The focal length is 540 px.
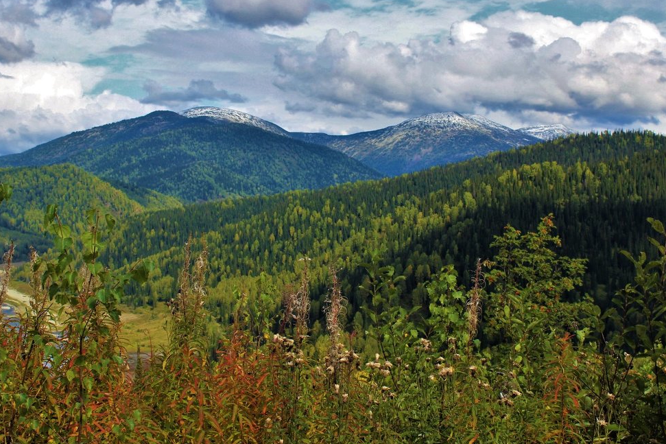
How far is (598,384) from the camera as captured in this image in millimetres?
7674

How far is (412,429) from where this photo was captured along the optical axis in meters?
7.71

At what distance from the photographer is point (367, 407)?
25.2ft

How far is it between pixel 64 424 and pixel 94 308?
1.91 m

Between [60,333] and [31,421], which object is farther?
[60,333]

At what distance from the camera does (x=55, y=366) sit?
628 centimetres

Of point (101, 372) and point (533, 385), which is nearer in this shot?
point (101, 372)

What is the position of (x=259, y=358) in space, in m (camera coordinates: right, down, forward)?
(-1.19, 2.21, 8.84)

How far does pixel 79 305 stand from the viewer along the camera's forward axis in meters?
6.12

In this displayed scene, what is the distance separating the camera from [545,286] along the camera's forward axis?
24396 millimetres

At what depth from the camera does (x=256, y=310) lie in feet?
36.5

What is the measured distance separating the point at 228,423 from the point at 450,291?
5405 mm

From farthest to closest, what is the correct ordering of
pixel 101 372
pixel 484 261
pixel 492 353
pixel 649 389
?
1. pixel 484 261
2. pixel 492 353
3. pixel 649 389
4. pixel 101 372

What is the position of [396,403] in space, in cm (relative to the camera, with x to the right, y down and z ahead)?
(90, 258, 785)

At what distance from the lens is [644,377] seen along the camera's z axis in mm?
7972

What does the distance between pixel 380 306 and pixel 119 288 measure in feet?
22.5

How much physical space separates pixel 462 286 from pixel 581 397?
3021mm

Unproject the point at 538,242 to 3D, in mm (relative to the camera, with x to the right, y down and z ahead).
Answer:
(10449, 1045, 28332)

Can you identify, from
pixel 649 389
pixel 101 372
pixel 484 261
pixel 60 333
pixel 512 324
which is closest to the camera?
pixel 101 372

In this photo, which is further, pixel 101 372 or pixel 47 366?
pixel 47 366

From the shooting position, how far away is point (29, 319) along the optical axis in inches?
282

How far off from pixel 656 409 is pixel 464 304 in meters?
3.94

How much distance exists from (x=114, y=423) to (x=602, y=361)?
6505mm
